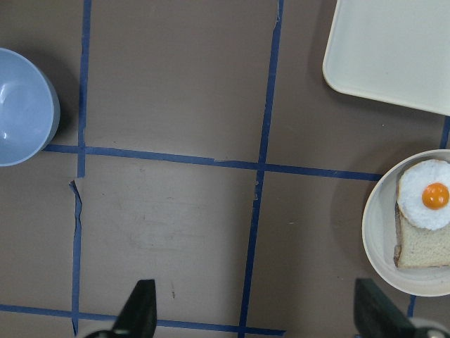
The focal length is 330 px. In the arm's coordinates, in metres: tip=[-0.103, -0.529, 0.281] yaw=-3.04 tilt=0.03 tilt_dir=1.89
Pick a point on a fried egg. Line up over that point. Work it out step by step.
Fried egg: at (424, 184)
Going straight down, the gripper lands at: (234, 185)
Gap right in the picture ≈ 0.242 m
Gap up in the picture ≈ 0.004 m
Picture right, in the arm's axes = (cos(yaw), sin(yaw)) = (cos(-3.04), sin(-3.04)) = (-0.995, -0.101)
Picture up, in the arm's axes = (-sin(yaw), cos(yaw)) = (0.101, -0.995)
Move = gap right · picture right + gap up · picture up = 0.242 · (-0.995, -0.101) + 0.004 · (0.101, -0.995) = (-0.240, -0.028) m
Goal = tip + move = (-0.103, -0.529) + (-0.240, -0.028) = (-0.343, -0.557) m
Distance to move = √((-0.240)² + (-0.028)²) = 0.242 m
Lined up to begin with (within 0.02 m)? 0.242 ≥ 0.02, so no
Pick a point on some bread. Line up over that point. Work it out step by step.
Bread: at (420, 248)
Going straight down, the gripper lands at: (234, 185)
Gap right in the picture ≈ 0.251 m
Gap up in the picture ≈ -0.085 m
Picture right, in the arm's axes = (cos(yaw), sin(yaw)) = (cos(-3.04), sin(-3.04)) = (-0.995, -0.101)
Picture up, in the arm's axes = (-sin(yaw), cos(yaw)) = (0.101, -0.995)
Move = gap right · picture right + gap up · picture up = 0.251 · (-0.995, -0.101) + (-0.085) · (0.101, -0.995) = (-0.258, 0.059) m
Goal = tip + move = (-0.103, -0.529) + (-0.258, 0.059) = (-0.361, -0.470) m
Distance to move = √((-0.258)² + 0.059²) = 0.265 m
Lined up to begin with (within 0.02 m)? 0.265 ≥ 0.02, so no
